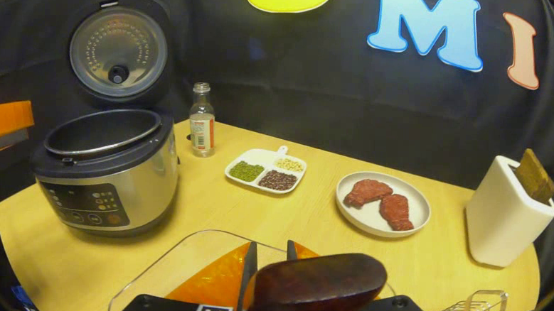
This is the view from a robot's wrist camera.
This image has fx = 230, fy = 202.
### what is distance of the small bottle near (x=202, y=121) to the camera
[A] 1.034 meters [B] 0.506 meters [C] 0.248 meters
[B] 0.506 meters

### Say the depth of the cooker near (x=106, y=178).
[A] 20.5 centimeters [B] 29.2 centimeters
[A] 20.5 centimeters

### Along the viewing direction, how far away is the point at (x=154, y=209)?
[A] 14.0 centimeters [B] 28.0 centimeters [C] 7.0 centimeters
[B] 28.0 centimeters

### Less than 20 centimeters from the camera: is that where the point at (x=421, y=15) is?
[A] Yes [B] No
[B] No

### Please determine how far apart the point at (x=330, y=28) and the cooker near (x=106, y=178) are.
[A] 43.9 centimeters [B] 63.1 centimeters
[B] 63.1 centimeters

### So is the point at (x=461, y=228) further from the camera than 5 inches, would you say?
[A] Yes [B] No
[A] Yes

